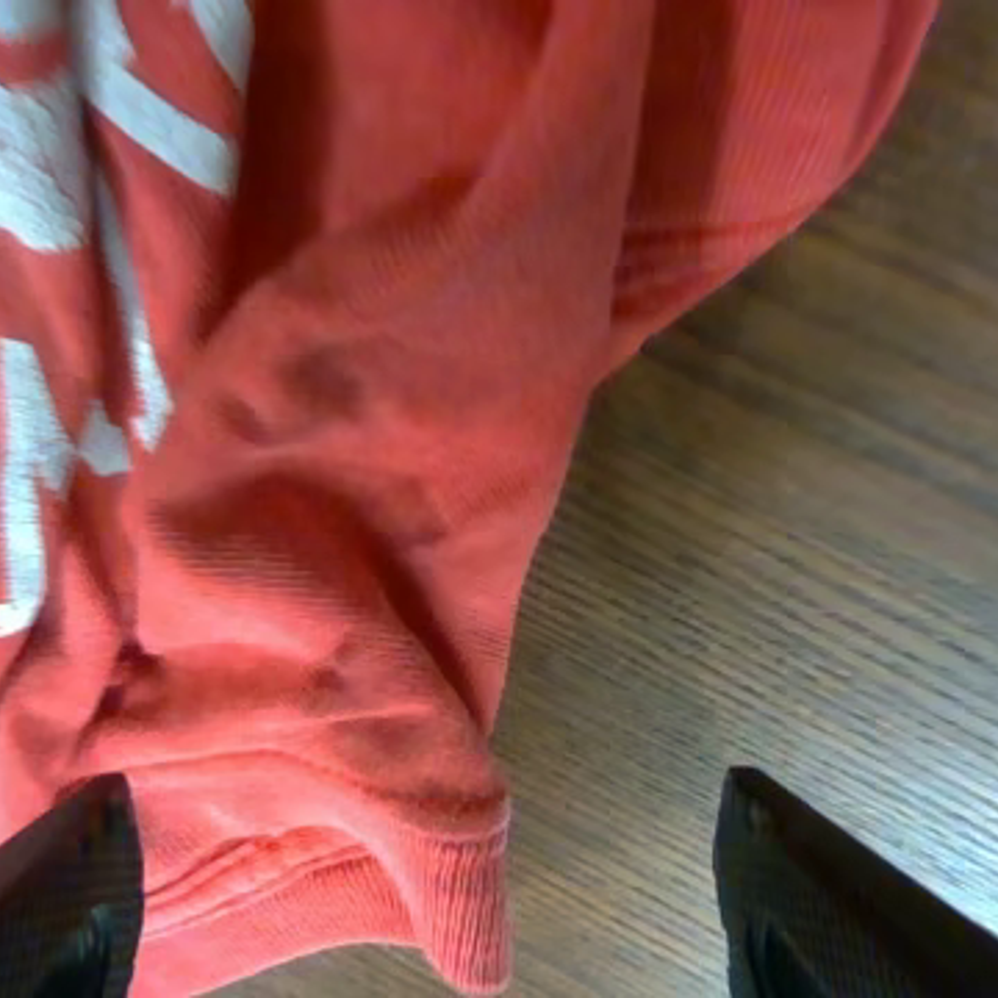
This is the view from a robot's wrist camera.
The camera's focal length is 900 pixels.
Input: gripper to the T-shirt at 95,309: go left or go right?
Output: left
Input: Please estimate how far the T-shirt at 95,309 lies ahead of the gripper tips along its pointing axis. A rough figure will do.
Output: around 1 in
